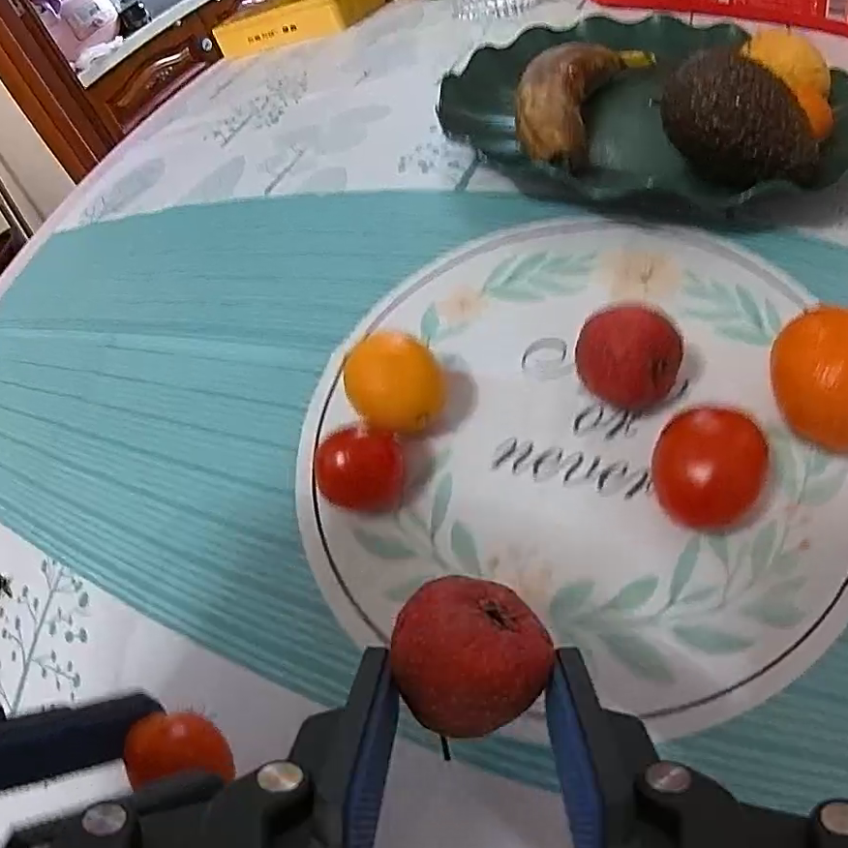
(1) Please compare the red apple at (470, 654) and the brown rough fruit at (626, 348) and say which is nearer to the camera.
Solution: The red apple
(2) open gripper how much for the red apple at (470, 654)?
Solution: 3.0 centimetres
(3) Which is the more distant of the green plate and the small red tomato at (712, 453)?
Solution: The green plate
